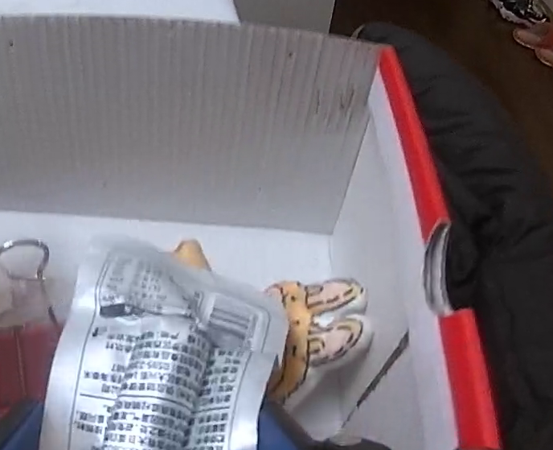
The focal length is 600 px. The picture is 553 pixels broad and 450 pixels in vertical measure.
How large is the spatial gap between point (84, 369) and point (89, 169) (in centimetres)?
13.0

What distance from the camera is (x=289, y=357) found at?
0.683 ft

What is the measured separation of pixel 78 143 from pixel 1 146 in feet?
0.117

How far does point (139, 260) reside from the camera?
17.5 centimetres

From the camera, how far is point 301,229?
0.290 metres

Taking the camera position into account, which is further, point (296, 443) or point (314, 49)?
point (314, 49)

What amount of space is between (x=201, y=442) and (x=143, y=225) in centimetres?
15.5

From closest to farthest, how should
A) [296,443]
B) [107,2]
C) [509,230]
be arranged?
[296,443], [509,230], [107,2]

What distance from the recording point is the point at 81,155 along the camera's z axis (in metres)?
0.251

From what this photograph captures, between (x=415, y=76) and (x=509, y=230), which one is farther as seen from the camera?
(x=415, y=76)

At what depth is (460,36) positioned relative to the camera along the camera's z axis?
2.105m

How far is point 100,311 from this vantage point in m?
0.160

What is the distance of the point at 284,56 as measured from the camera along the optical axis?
0.220 m

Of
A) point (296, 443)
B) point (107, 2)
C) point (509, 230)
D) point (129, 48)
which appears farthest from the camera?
point (107, 2)

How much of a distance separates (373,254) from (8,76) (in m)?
0.158

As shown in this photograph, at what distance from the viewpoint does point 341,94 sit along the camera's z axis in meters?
0.233

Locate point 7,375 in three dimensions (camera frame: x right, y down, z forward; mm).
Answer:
(-96, 54, 196)

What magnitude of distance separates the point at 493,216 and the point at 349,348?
0.397 feet

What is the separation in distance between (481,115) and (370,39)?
4.57 inches

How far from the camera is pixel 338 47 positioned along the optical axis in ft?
0.712

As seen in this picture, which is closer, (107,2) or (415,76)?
(415,76)

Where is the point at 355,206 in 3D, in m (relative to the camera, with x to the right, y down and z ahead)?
(0.033, -0.008, 0.250)

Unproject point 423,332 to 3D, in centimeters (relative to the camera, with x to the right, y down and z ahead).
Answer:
(4.0, 2.8, 15.6)
